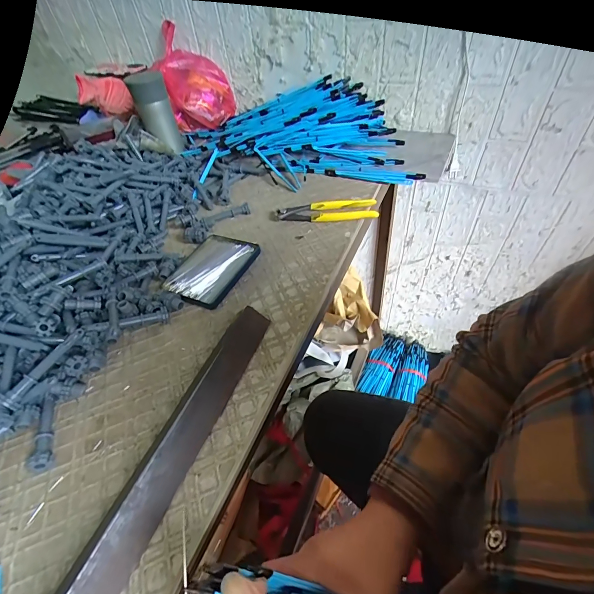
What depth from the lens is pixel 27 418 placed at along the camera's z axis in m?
0.337

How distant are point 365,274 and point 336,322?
20.6 centimetres

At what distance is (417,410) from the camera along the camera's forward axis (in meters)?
0.324

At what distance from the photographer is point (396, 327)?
121.1cm

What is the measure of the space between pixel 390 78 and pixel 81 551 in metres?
0.826

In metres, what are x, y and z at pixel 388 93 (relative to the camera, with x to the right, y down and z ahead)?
(0.185, -0.412, 0.665)

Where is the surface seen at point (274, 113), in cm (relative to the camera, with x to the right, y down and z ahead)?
(-4.5, -37.0, 66.3)

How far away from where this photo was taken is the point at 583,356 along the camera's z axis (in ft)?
0.618

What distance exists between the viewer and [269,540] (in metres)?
0.863

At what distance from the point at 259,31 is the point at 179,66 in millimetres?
203

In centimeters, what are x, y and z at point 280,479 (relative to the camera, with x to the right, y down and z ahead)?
(-4.7, 51.1, 92.2)

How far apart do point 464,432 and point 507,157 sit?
2.046 ft

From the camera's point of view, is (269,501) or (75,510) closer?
(75,510)

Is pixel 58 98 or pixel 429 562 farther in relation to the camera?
pixel 58 98

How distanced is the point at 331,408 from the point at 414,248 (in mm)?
557

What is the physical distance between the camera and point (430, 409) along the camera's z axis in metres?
0.313

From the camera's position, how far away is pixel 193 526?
27.1cm

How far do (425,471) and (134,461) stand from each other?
0.265 m

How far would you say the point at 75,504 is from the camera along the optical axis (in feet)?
0.956

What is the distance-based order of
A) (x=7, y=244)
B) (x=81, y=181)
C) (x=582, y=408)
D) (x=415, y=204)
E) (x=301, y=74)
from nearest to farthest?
(x=582, y=408) < (x=7, y=244) < (x=81, y=181) < (x=301, y=74) < (x=415, y=204)

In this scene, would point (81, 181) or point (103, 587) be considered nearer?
point (103, 587)

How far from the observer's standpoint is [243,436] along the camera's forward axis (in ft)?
1.039

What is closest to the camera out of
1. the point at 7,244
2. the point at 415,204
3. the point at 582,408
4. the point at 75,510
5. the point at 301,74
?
the point at 582,408
